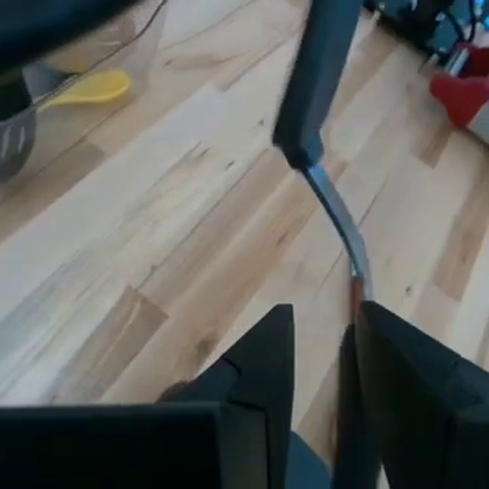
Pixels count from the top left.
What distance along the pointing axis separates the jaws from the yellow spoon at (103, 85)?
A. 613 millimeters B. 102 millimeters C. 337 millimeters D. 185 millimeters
C
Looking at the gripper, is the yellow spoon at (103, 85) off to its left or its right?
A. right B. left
B
